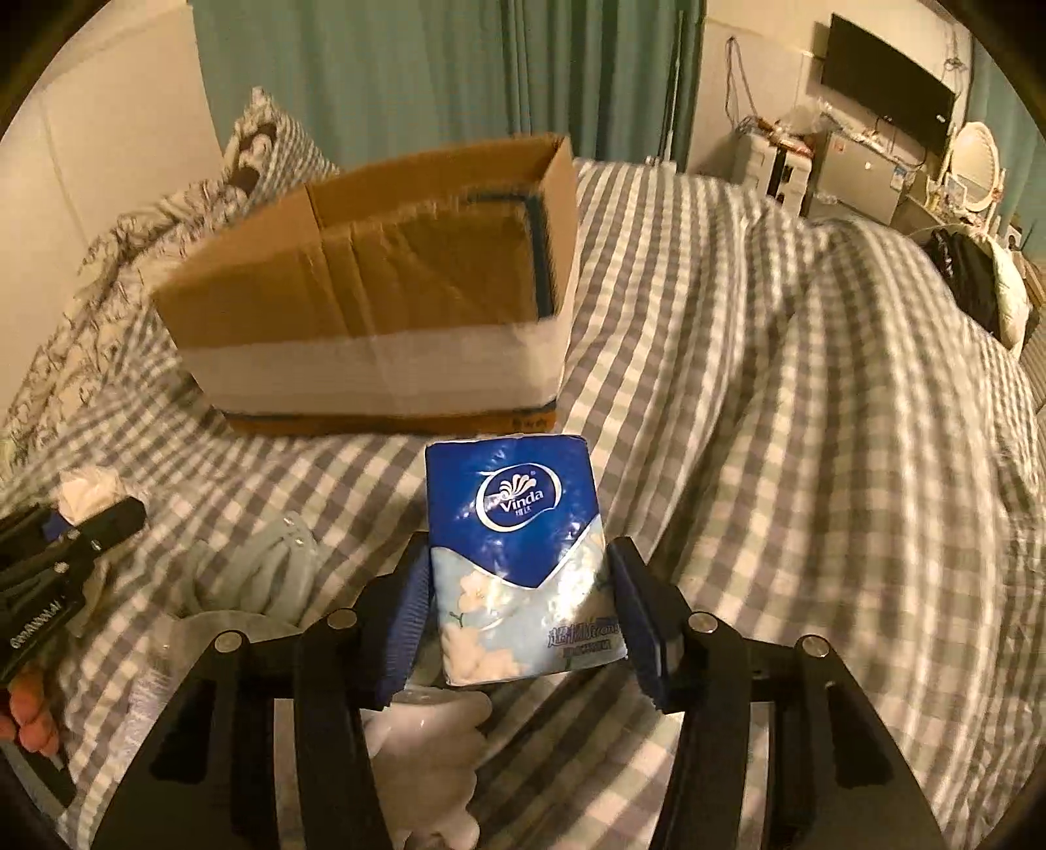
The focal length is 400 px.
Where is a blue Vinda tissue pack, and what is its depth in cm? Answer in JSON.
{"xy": [524, 597], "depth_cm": 10.1}
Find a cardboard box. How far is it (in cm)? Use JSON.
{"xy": [404, 293], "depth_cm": 13.2}
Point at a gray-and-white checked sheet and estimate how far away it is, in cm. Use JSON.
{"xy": [811, 444], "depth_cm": 15.9}
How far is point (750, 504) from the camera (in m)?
0.148
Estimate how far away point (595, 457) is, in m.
0.199
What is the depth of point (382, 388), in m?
0.167
